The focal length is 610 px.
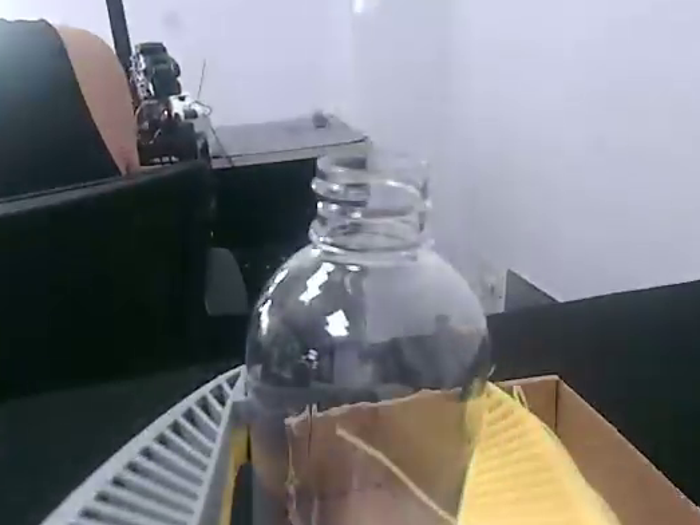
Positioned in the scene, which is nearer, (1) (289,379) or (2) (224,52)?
(1) (289,379)

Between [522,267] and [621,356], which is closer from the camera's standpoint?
[621,356]

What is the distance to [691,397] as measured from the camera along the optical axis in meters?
0.41

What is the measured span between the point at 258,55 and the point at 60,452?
6.048 ft

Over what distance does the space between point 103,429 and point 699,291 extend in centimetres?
51.4

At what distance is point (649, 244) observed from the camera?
3.368 feet

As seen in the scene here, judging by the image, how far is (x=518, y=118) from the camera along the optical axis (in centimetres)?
137.5

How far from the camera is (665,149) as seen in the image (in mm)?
957

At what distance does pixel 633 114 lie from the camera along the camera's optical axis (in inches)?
39.99

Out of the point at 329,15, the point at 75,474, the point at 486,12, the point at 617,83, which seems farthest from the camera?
the point at 329,15

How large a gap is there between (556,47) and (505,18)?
0.21 meters

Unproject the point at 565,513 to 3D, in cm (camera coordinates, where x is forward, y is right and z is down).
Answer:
(8.5, 3.0, 3.5)

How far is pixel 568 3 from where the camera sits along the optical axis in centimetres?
114.3

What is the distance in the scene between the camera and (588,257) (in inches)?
47.57

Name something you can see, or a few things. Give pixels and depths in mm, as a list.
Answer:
- bottle (371,315): 97 mm

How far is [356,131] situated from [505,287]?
0.76m

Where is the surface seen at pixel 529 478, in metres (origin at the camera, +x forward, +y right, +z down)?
(0.093, 0.027, 0.033)

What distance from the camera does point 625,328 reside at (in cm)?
50.6
